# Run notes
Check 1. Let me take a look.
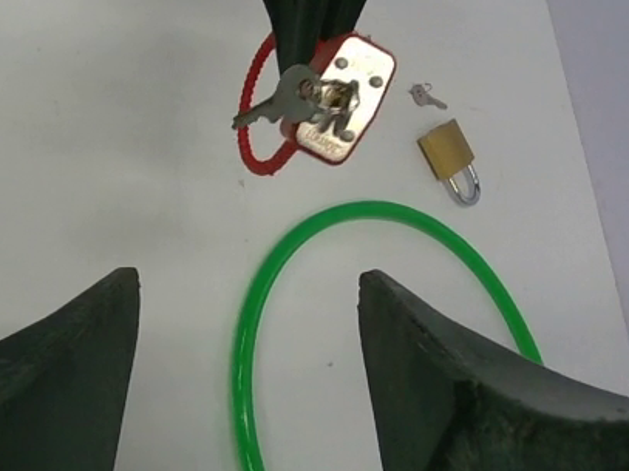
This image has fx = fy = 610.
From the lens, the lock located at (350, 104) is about 15.8 centimeters away.
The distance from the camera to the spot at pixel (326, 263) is 41.2 centimeters.
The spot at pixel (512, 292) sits 54.1 centimeters from the camera.
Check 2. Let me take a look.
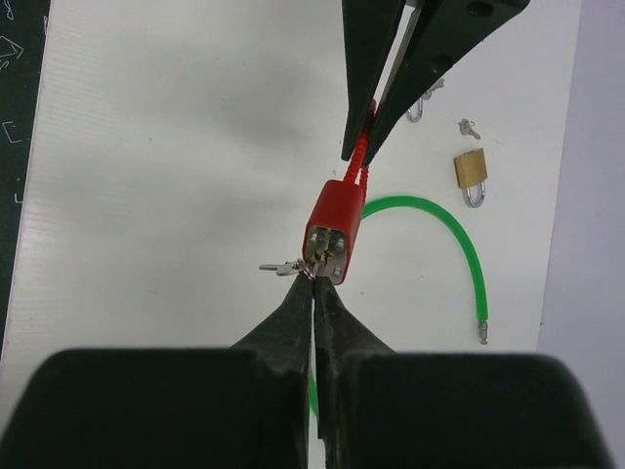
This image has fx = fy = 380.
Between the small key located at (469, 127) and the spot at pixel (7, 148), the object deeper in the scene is the small key located at (469, 127).
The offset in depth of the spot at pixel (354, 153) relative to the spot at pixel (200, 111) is -11.0 centimeters.
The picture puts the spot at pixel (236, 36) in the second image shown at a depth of 30.9 centimeters.
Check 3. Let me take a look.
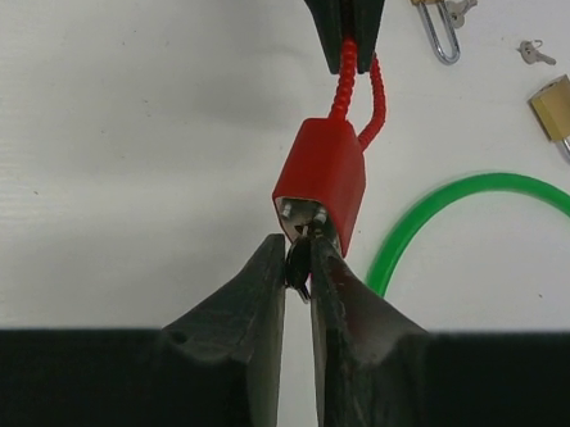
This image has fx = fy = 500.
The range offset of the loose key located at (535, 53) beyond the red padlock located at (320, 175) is 25.9 centimeters.
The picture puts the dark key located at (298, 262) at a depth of 13.9 centimeters.
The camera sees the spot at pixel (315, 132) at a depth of 15.0 centimeters.
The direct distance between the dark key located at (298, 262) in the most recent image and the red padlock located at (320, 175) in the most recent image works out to 2.5 centimeters.
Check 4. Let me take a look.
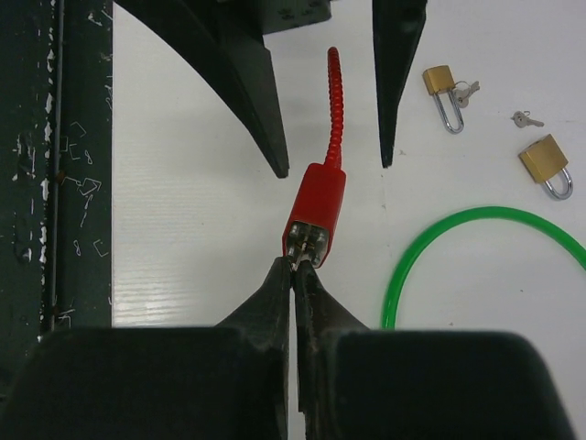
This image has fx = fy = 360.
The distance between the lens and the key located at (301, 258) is 14.3 centimeters.
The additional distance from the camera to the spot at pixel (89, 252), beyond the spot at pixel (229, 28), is 13.9 centimeters.
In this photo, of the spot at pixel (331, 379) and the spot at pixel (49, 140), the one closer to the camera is the spot at pixel (331, 379).
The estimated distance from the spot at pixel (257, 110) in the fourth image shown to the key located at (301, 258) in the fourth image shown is 7.4 centimeters.
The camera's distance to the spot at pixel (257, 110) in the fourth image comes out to 16.8 centimeters.
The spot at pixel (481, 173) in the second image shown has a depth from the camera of 48.2 centimeters.
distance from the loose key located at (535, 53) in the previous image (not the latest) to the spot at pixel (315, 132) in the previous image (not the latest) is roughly 33.5 centimeters
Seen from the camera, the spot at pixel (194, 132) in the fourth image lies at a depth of 30.7 centimeters.
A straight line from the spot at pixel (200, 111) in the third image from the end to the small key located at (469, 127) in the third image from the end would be 34.2 centimeters long.
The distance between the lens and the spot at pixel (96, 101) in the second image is 25.8 centimeters.
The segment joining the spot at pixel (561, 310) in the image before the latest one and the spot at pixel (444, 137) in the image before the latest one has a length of 15.4 centimeters.
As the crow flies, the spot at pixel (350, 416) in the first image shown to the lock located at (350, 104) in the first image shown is 27.9 centimeters.
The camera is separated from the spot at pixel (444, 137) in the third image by 33.7 centimeters.
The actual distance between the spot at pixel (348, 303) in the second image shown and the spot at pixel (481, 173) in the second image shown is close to 24.8 centimeters.
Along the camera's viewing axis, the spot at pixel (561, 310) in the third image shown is 35.9 centimeters out.
